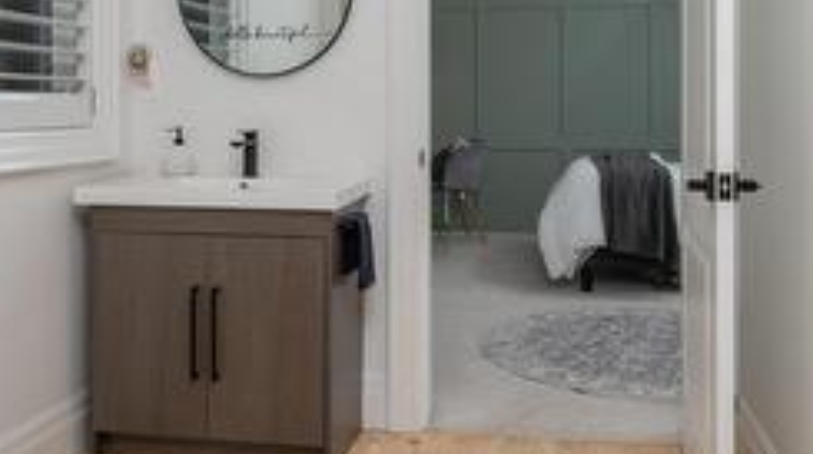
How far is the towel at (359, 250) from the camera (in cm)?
277.3
